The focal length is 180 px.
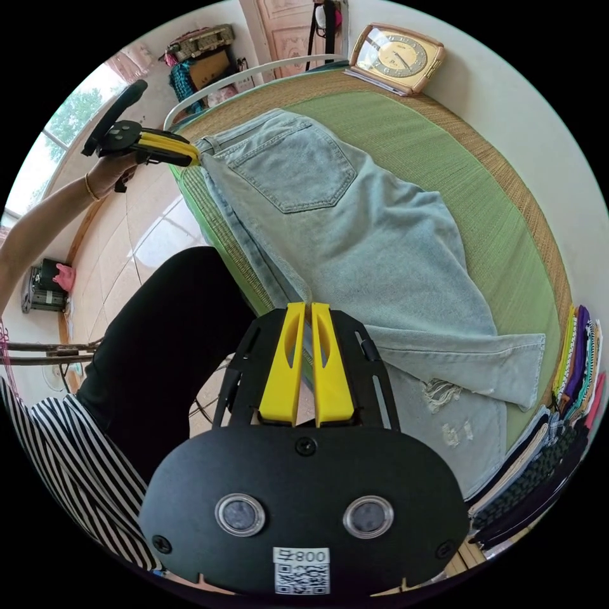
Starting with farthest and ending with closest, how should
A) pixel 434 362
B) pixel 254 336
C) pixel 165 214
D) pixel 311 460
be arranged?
1. pixel 165 214
2. pixel 434 362
3. pixel 254 336
4. pixel 311 460

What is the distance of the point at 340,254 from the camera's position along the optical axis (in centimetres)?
27.2

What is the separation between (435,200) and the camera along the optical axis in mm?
259

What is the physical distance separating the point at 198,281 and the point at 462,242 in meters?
0.483

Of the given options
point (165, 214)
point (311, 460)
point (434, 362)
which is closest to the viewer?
point (311, 460)

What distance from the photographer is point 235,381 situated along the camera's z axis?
6.9 cm

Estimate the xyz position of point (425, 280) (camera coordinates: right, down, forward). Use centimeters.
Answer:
(19.9, -4.9, 26.0)

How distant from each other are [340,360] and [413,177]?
41.6 cm

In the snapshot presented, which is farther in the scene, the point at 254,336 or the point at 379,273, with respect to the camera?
the point at 379,273

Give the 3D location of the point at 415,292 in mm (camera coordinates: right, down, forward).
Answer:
(177, -28, 260)

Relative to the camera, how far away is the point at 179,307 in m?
0.223

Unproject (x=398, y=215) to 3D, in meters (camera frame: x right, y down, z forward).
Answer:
(0.163, -0.167, 0.270)

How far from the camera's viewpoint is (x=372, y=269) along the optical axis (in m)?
0.268

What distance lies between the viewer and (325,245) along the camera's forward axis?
0.274 m

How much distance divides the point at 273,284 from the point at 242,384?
20.8 centimetres

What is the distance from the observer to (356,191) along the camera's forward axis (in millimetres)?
274

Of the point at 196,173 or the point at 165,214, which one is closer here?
the point at 196,173

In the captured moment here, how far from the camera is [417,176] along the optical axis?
27.5 centimetres

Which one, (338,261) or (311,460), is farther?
(338,261)

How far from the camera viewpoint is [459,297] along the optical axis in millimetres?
252

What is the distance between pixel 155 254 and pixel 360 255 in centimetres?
154.1

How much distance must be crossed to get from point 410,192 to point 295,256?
0.258 m

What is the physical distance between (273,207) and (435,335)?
0.344 m
